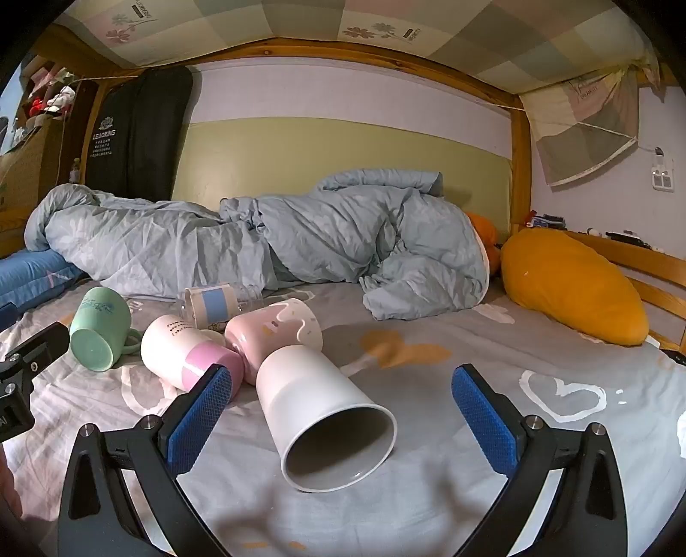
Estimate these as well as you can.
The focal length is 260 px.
Say whether the plain white cup at (x=321, y=416) is located less than 20 cm from the camera that shot this. Answer: Yes
How much distance separates the camera from point (x=455, y=423) (cm)? Answer in a sentence. Answer: I'd estimate 21.5 cm.
Camera-to-point (x=378, y=102) range (cm)? Tell me briefly. Answer: Somewhere near 85.0 cm.
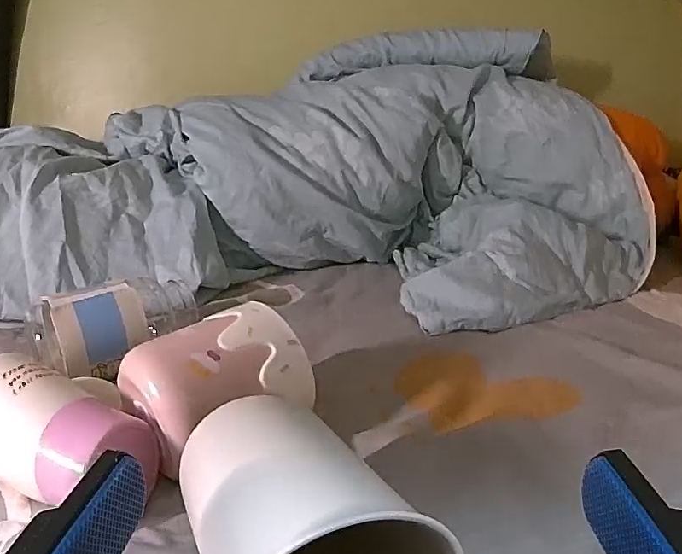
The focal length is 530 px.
Say whether the white cup at (x=314, y=524) is located less than 9 cm from the camera that shot this. Answer: No
How much distance separates the camera from point (x=60, y=1) (cm)? Answer in a sentence. Answer: I'd estimate 81.8 cm.
Camera-to-point (x=655, y=122) range (cm)? Tell me briefly. Answer: Somewhere near 99.8 cm.
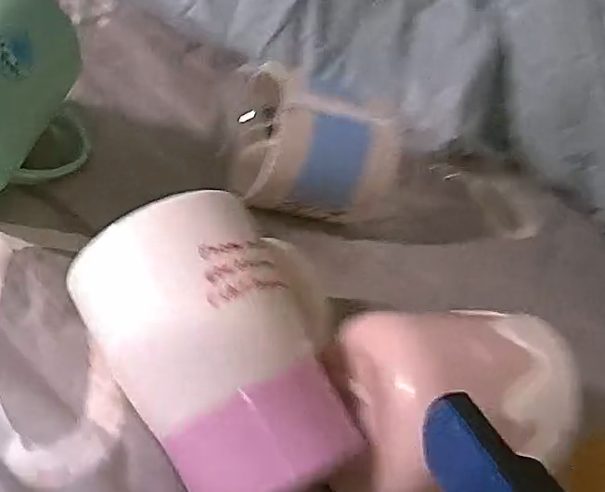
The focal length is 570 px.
Say whether the pale pink cup at (x=420, y=367) is located less than 9 cm from the camera that shot this. Answer: No
How much distance separates the camera from point (x=17, y=183) (cm)? Answer in a sentence. Answer: I'd estimate 24.8 cm.
Camera-to-point (x=569, y=434) range (cm)? Tell me briefly. Answer: Somewhere near 21.8 cm.
